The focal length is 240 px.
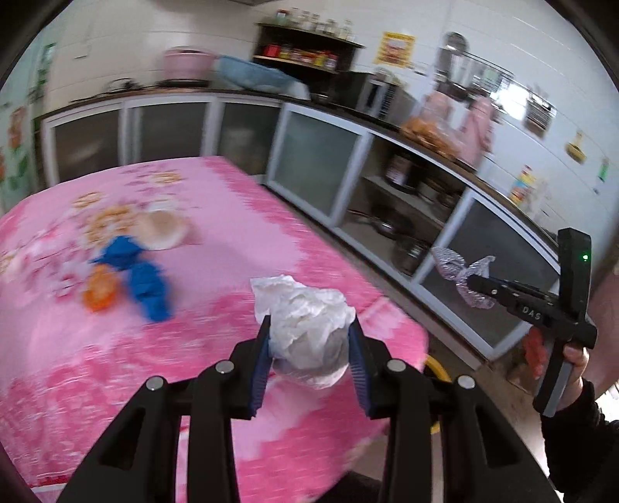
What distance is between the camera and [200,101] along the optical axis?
2.926 feet

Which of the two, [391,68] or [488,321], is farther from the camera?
[391,68]

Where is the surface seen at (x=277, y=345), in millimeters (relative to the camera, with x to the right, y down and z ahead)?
(-14, 36, 100)

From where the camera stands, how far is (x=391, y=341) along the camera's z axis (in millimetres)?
299

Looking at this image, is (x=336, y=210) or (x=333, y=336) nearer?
(x=333, y=336)

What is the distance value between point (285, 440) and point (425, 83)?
70.22 inches

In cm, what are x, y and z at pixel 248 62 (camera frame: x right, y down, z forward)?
(-32.3, -107.0, 89.9)

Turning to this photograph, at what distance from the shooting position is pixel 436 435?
2.139ft

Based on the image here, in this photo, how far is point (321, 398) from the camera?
8.26 inches

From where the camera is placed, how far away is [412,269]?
113.3cm

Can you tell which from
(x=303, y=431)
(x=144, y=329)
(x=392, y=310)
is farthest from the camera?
(x=392, y=310)

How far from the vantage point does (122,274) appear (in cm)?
24.5

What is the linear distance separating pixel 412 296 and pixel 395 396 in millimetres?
1168

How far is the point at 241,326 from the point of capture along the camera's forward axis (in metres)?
0.254

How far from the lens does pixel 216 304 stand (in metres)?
0.266

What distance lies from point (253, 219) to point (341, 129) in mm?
909

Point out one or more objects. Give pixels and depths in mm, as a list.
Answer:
- crumpled white paper ball (305, 309): 106 mm

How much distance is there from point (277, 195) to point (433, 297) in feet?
3.729
